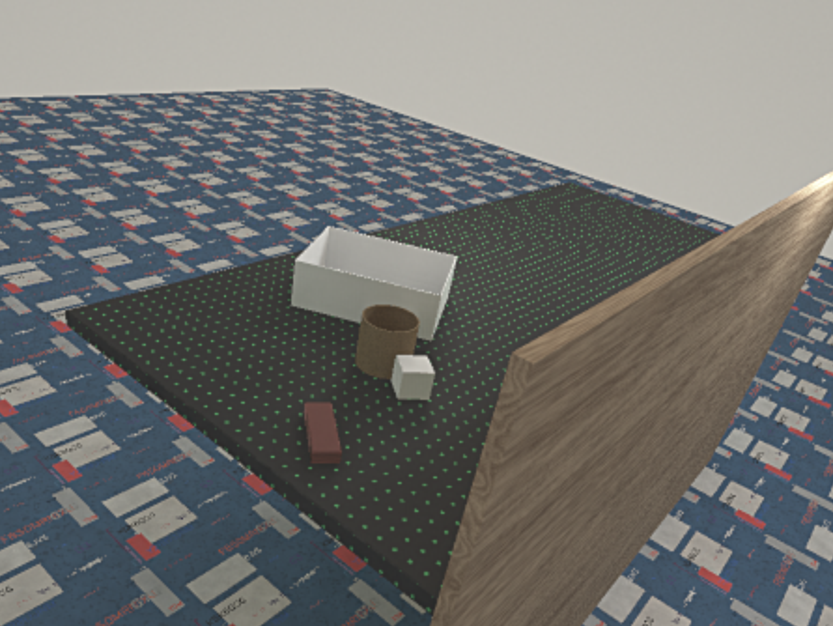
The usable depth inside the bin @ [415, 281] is 9 cm.
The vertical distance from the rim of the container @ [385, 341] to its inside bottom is 8 cm.
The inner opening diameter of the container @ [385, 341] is 9 cm.
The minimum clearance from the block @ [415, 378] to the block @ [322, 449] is 11 cm.
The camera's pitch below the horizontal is 26 deg.
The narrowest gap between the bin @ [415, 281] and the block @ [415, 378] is 14 cm.
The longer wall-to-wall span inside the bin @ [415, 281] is 26 cm.
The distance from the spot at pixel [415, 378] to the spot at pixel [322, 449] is 21 cm.
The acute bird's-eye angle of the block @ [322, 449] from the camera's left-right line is 77 deg.
